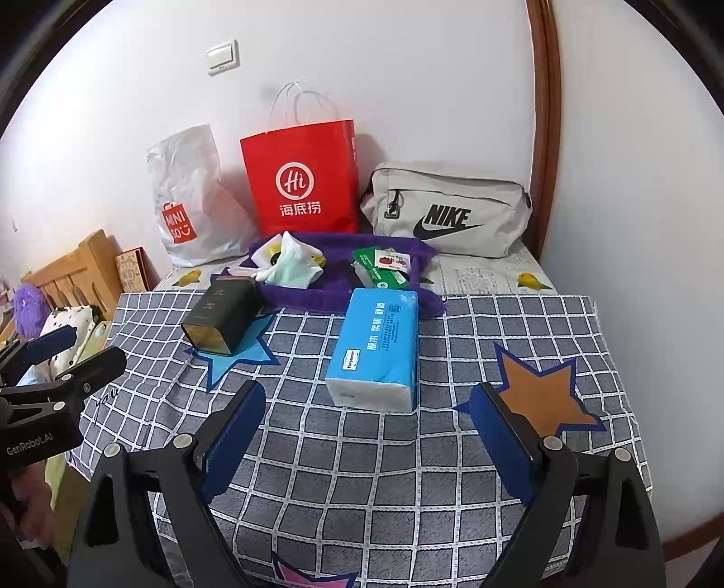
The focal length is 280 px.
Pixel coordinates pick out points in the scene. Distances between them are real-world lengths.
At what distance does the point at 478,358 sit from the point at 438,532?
0.743 feet

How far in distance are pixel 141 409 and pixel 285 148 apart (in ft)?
1.767

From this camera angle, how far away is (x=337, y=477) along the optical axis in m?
0.240

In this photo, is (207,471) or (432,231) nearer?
(207,471)

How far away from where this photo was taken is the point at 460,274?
1.642 feet

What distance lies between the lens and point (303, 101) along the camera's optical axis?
0.518 metres

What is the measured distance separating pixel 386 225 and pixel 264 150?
1.019 feet

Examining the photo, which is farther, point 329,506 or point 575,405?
point 575,405

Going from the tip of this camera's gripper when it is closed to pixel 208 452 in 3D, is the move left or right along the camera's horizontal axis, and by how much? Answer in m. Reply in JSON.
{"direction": "left", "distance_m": 0.048}

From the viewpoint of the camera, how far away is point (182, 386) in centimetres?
32.4

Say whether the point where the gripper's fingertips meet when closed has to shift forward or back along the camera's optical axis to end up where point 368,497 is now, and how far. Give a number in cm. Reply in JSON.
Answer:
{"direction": "forward", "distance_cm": 8.1}

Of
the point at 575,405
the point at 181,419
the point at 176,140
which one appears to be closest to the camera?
the point at 575,405

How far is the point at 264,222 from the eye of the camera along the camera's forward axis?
23.84 inches

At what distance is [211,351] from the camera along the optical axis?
37.9cm

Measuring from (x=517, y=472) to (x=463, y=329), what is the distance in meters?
0.331

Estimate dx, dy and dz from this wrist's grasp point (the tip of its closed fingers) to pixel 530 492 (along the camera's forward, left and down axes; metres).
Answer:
(-0.074, -0.044, 0.015)

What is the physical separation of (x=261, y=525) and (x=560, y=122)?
3.022ft

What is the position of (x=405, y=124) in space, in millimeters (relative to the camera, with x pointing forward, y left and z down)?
(556, -90, -436)

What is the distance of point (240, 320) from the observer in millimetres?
390

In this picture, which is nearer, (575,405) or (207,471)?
(207,471)

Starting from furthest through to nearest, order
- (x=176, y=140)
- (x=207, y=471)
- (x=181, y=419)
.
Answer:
(x=176, y=140) → (x=181, y=419) → (x=207, y=471)

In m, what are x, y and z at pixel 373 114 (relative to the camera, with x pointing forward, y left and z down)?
(0.543, -0.012, -0.455)

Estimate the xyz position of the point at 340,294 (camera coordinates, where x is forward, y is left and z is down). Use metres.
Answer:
(0.410, 0.041, -0.020)

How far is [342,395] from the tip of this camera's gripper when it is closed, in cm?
16.8

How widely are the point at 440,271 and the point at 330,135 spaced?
1.135 ft

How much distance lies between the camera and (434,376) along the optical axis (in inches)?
12.91

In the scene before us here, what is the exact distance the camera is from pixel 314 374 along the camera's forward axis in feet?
1.135
